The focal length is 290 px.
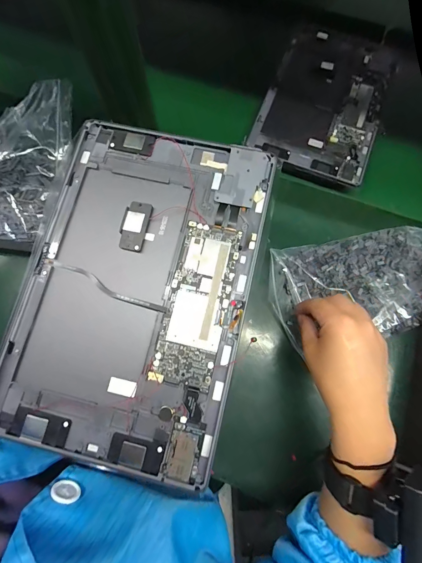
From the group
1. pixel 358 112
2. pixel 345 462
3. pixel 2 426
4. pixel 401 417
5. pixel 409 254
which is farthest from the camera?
pixel 358 112

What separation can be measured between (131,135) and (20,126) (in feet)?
0.880

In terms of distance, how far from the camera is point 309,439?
1.103ft

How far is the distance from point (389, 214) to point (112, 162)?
0.368 metres

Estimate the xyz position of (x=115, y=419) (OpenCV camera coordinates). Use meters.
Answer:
(-0.068, 0.098, 0.205)

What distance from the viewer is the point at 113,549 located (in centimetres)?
18.2

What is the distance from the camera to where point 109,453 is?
19.9 centimetres

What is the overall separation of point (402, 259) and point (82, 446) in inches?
15.99

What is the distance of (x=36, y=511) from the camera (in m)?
0.186

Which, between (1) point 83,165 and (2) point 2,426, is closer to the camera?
(2) point 2,426

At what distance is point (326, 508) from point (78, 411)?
226mm

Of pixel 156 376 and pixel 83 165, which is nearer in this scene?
pixel 156 376

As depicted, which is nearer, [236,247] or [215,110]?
[236,247]

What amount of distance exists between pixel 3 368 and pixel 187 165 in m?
0.211

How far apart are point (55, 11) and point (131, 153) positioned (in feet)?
0.451

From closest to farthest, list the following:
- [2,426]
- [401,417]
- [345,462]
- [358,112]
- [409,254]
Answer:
[2,426], [345,462], [401,417], [409,254], [358,112]

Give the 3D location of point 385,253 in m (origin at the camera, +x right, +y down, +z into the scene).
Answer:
(0.225, -0.037, 0.377)

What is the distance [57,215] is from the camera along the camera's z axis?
233 millimetres

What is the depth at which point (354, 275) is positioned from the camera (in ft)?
1.211

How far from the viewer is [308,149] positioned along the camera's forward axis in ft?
1.355

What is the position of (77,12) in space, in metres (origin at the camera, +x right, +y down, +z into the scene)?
(-0.118, -0.236, 0.256)

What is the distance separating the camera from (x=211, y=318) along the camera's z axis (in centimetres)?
21.5

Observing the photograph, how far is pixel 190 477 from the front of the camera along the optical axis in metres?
0.195
